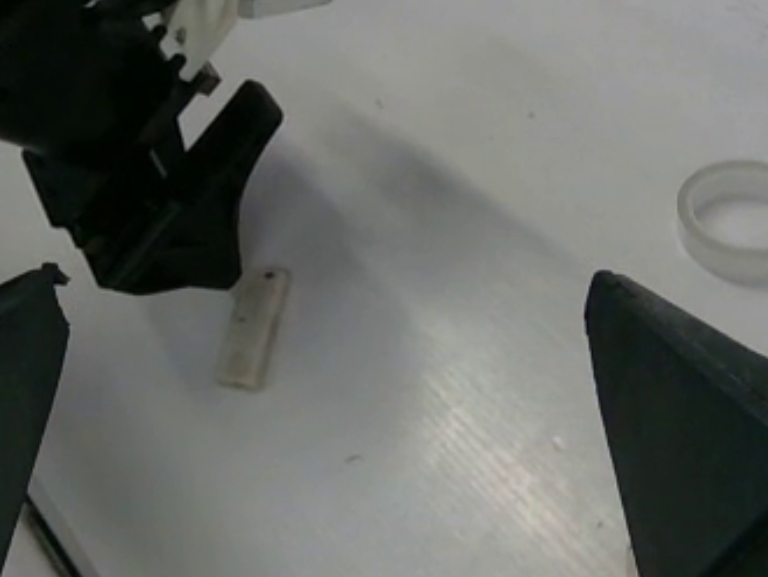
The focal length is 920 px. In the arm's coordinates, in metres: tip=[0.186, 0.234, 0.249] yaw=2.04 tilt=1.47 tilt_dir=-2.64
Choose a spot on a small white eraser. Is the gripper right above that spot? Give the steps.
Small white eraser: at (261, 289)
Going straight down, the gripper lands at: (525, 572)
Error right in the picture ~ -0.108 m
Error up in the picture ~ 0.127 m
Picture right, in the arm's axes = (cos(yaw), sin(yaw)) = (cos(2.04), sin(2.04)) = (-0.452, 0.892)
Picture up, in the arm's axes = (-sin(yaw), cos(yaw)) = (-0.892, -0.452)
Move = error right * picture right + error up * picture up = -0.108 * (-0.452, 0.892) + 0.127 * (-0.892, -0.452) = (-0.064, -0.154) m
New position = tip + move = (0.186, 0.234) + (-0.064, -0.154) = (0.122, 0.080) m
Distance to move = sqrt((-0.064)**2 + (-0.154)**2) = 0.167 m
Lined up (within 0.02 m)? 0.167 >= 0.02, so no
